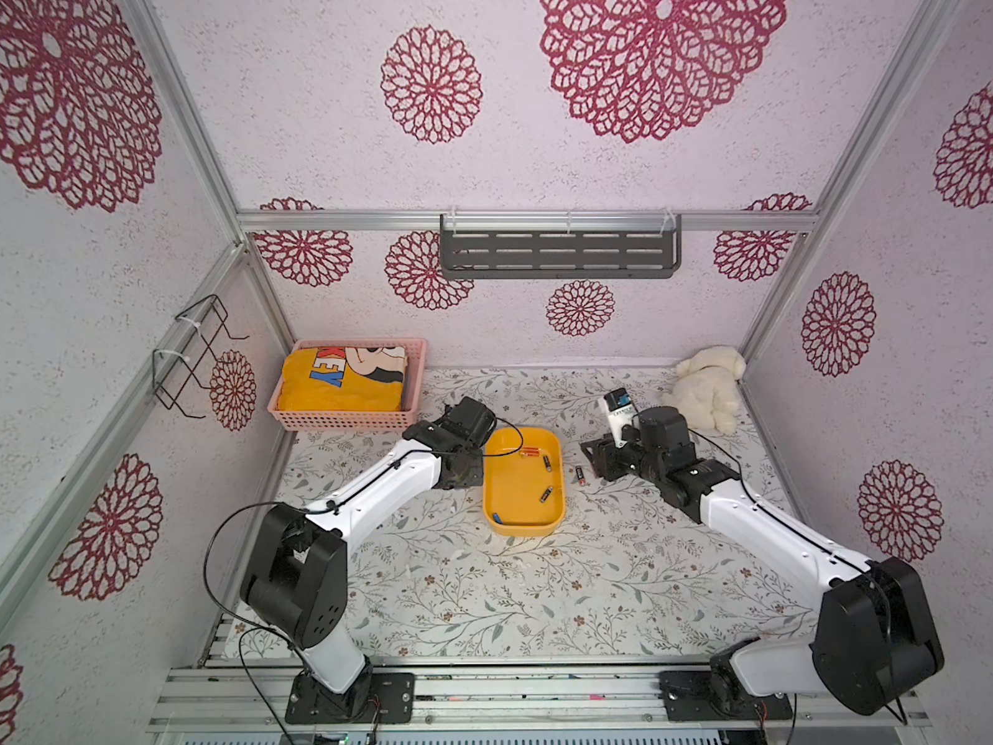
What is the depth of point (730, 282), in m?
1.10
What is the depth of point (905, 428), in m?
0.78
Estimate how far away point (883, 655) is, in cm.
42.2
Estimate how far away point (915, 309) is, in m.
0.77
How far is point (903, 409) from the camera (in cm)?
77.7
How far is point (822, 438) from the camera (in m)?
0.98
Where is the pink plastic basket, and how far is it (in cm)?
(323, 384), 108.9 cm
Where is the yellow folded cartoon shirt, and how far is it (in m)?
(372, 378), 1.126 m
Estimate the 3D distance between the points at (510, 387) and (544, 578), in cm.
50.3
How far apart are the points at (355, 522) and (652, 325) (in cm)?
94.8
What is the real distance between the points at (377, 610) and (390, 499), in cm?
41.3
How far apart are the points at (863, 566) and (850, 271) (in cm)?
70.2
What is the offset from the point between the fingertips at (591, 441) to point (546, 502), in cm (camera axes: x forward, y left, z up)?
12.3, 7.2, -13.8
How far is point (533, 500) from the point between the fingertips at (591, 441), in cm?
21.0
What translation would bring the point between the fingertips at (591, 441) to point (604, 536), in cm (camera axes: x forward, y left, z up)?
7.8, -4.2, -19.9
